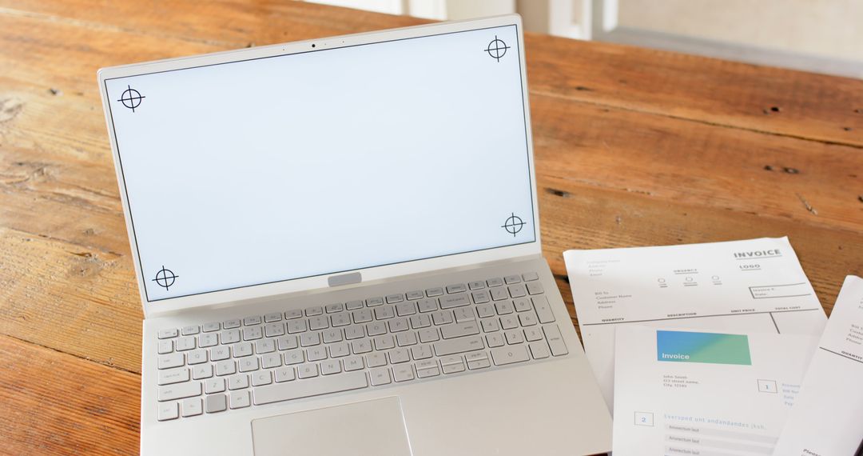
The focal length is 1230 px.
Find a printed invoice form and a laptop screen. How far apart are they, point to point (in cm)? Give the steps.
Printed invoice form: pixel (688, 292), depth ~ 109.4 cm
Laptop screen: pixel (325, 160), depth ~ 105.9 cm
Offset in the image plane ~ 33.9 cm
Depth offset = 109.4 - 105.9 = 3.5 cm
Straight-line distance = sqrt(offset in the image plane**2 + depth offset**2) = sqrt(33.9**2 + 3.5**2) = 34.1 cm
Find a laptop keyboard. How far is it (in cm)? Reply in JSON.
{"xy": [355, 346], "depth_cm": 102.8}
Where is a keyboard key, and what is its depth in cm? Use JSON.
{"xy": [310, 388], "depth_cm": 99.5}
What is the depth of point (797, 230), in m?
1.167
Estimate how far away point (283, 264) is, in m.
1.065
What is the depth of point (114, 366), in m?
1.051
